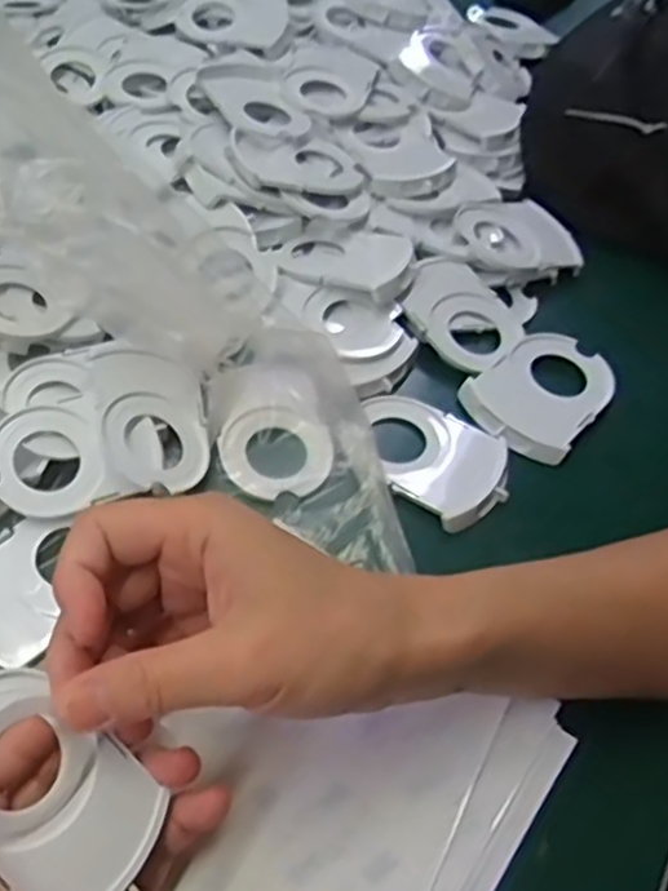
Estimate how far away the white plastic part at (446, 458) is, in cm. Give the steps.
Edge pixels: (363, 408), (505, 480)
Physical size ~ 7.7 cm
Size in pixels = sqrt((505 - 363)**2 + (480 - 408)**2) = 159 px
Focal length ~ 810 px
Distance from the camera = focal length * physical size / size in pixels = 810 * 7.7 / 159 = 39.2 cm
